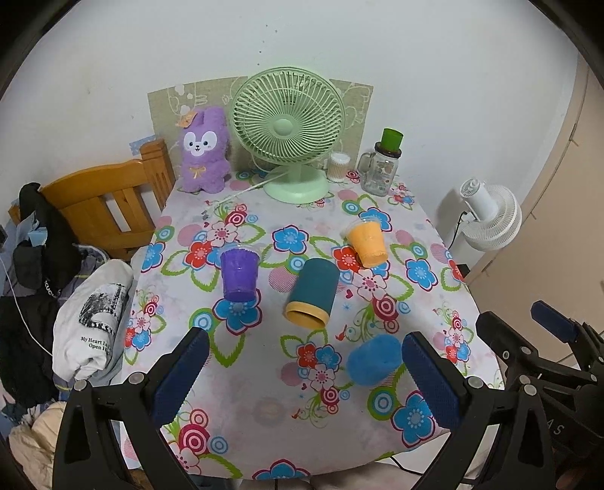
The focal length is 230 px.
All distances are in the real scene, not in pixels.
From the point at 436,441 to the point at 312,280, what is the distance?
1.169ft

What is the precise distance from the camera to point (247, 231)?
491mm

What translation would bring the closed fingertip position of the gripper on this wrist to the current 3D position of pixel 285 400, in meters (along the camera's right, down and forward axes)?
(-0.026, 0.167, 0.165)

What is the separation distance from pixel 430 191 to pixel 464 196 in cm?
16.3

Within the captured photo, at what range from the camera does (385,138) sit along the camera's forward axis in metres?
0.50

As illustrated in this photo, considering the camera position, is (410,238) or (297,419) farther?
(410,238)

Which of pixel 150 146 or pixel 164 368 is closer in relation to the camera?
pixel 164 368

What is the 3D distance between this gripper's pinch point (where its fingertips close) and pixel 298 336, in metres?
0.24

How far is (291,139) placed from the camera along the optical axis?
388mm

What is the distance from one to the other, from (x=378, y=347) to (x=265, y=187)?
47.8 centimetres

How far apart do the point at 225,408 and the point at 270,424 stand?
0.230ft

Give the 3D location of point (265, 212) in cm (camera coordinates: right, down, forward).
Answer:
(-9.2, -12.0, 53.3)

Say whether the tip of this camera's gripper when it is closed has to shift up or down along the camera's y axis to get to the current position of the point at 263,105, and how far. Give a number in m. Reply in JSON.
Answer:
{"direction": "up", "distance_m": 0.307}

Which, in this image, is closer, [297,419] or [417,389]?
[297,419]

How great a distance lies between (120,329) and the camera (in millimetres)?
437

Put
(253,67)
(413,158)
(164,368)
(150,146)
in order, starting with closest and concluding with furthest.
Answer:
(164,368) < (253,67) < (150,146) < (413,158)

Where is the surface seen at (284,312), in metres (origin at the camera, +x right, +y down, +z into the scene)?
(-0.033, 0.084, 0.385)

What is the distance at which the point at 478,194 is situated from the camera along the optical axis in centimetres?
61.3

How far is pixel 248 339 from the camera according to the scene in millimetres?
350

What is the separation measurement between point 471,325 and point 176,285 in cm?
60.5

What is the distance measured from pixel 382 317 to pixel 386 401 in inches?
5.99

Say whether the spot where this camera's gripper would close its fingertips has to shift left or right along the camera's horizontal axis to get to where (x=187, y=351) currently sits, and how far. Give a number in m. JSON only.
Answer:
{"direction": "left", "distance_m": 0.051}

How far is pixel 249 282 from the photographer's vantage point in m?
0.36

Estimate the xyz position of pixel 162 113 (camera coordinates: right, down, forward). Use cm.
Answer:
(-38.3, -40.3, 44.0)

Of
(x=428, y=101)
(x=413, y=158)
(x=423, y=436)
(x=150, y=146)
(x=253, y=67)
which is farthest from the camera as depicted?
(x=413, y=158)

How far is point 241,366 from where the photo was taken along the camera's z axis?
1.055 ft

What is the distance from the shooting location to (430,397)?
74mm
